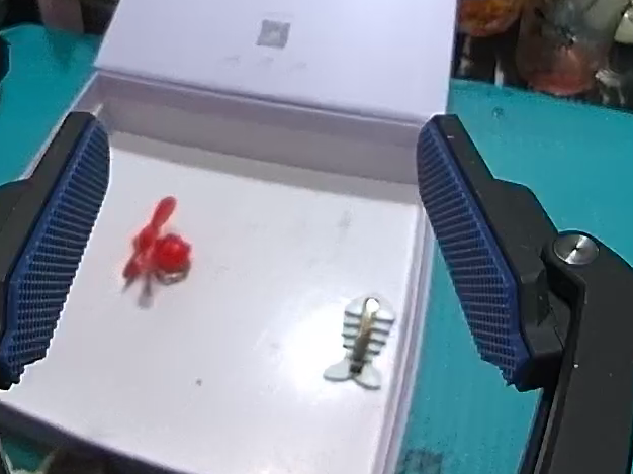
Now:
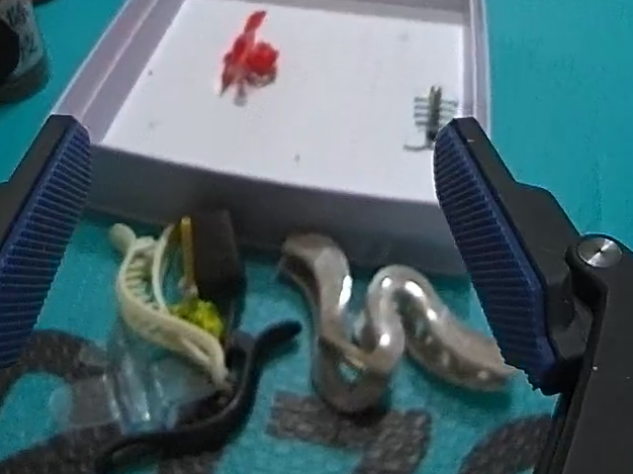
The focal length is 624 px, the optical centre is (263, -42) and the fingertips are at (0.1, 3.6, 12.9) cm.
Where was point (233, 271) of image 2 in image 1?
out of view
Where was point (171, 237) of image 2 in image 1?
out of view
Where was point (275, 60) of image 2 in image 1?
[188, 254]
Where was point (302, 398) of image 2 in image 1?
out of view
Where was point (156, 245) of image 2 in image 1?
out of view
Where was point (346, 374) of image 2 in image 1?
out of view
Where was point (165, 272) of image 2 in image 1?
out of view
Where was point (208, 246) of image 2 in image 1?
out of view
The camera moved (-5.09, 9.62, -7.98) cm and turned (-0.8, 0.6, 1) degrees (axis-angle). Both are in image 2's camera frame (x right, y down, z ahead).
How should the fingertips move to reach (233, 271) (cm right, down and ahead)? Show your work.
Match in image 1: out of view, so can't triangulate
Estimated depth ~ 25.1 cm
Right of the camera ~ -1.3 cm
Down from the camera ~ 13.8 cm
Offset = (right, down, depth) - fingertips = (-1.3, 13.8, 25.1) - (0.1, 3.6, 12.9) = (-1.4, 10.2, 12.2) cm
Between the fingers? no
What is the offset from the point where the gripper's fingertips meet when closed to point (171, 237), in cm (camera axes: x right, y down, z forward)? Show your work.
Match in image 1: out of view, so can't triangulate
Estimated depth ~ 28.7 cm
Right of the camera ~ -4.6 cm
Down from the camera ~ 13.9 cm
Offset = (right, down, depth) - fingertips = (-4.6, 13.9, 28.7) - (0.1, 3.6, 12.9) = (-4.7, 10.3, 15.8) cm
Between the fingers? no
